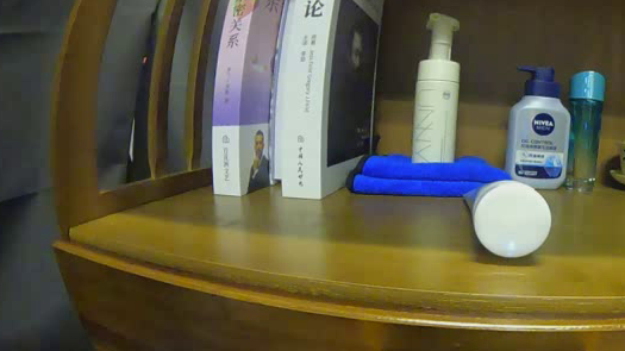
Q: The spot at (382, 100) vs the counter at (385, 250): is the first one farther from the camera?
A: yes
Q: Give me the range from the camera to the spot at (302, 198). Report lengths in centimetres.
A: 30.6 centimetres
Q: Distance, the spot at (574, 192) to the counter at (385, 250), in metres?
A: 0.249 metres
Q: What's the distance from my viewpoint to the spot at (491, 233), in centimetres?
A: 15.6 centimetres
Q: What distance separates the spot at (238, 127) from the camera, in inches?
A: 12.2 inches
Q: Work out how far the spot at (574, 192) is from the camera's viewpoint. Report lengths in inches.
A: 12.2 inches
